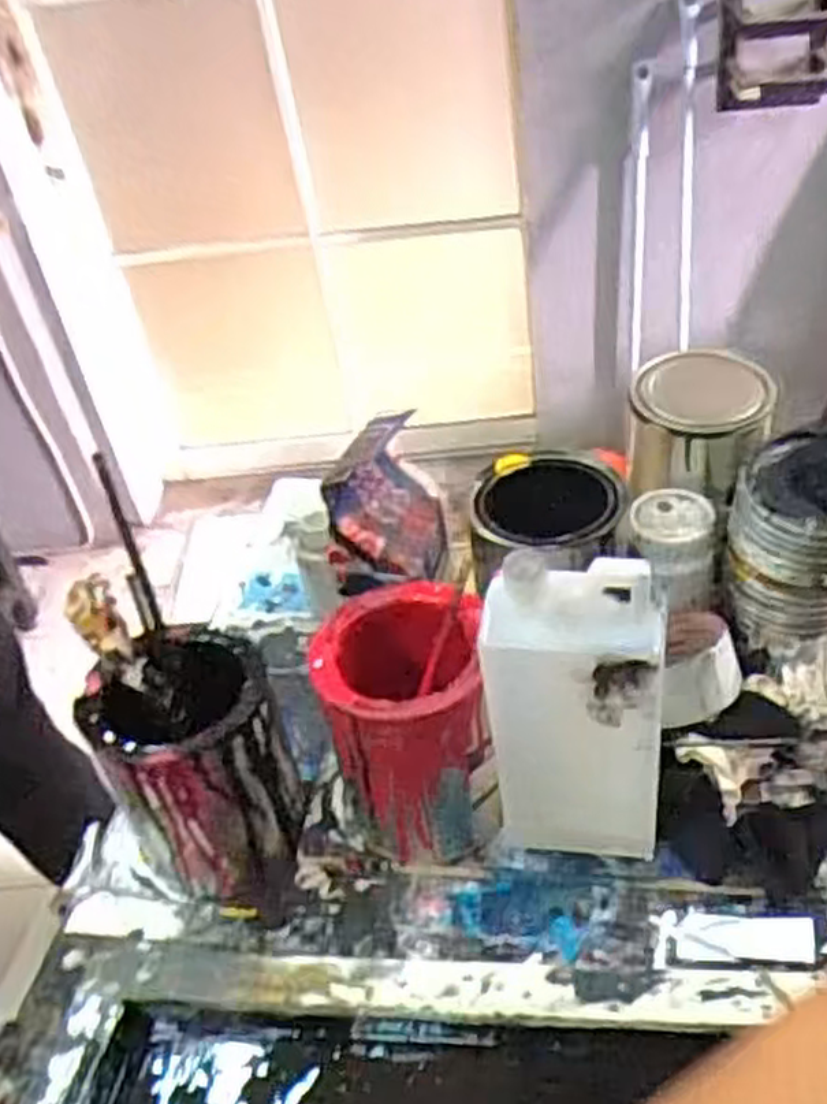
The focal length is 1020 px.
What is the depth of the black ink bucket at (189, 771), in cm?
63.3
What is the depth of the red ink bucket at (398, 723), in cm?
63.6
